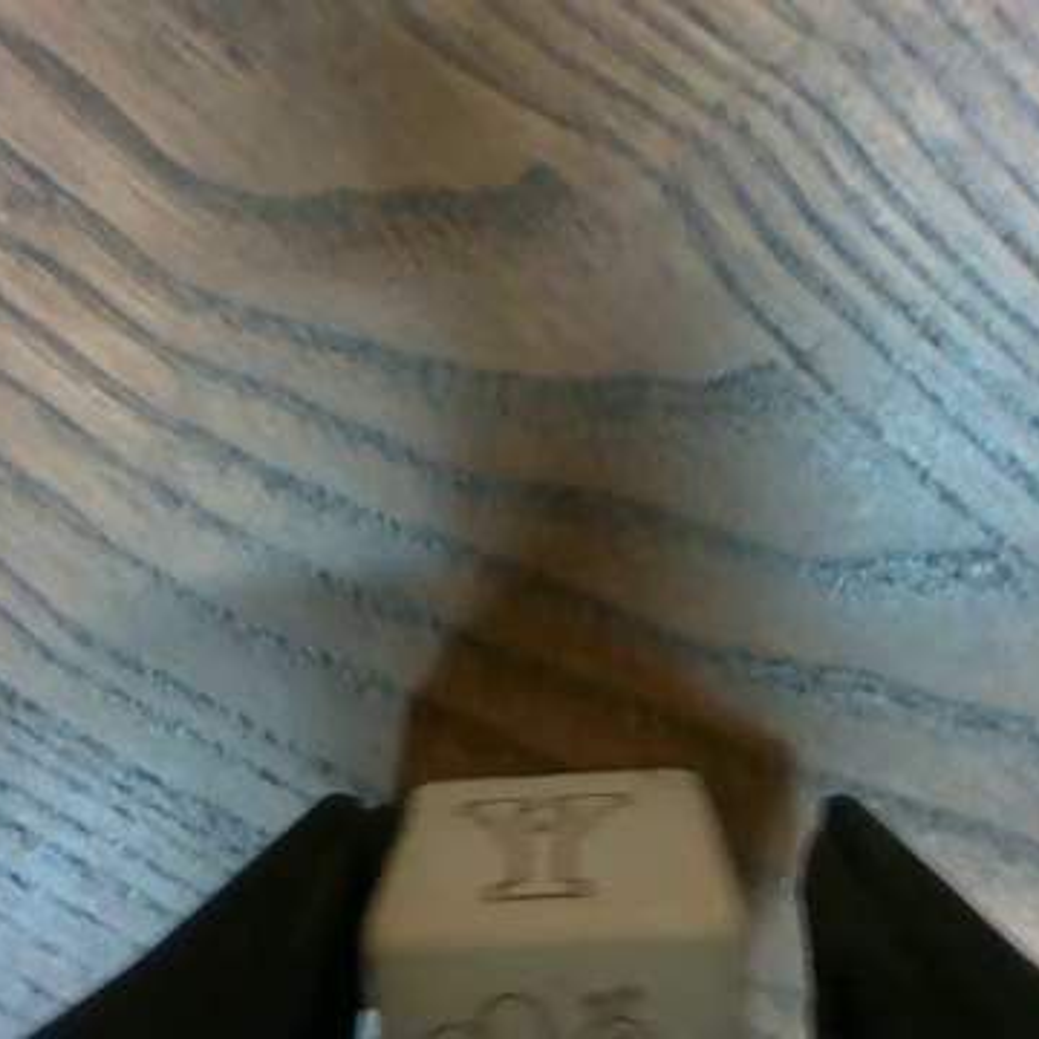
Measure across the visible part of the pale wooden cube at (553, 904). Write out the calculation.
Physical size: about 3.1 cm
Edge pixels: (373, 904), (743, 904)
Size in the image = 743 - 373 = 370 px
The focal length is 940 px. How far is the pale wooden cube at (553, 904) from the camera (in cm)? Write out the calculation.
Distance from the camera = focal length * physical size / size in the image = 940 * 3.1 / 370 = 7.9 cm
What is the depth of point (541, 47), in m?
0.094
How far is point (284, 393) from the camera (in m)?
0.098
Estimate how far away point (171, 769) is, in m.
0.104
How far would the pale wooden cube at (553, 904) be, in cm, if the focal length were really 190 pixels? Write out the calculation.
Distance from the camera = focal length * physical size / size in the image = 190 * 3.1 / 370 = 1.6 cm
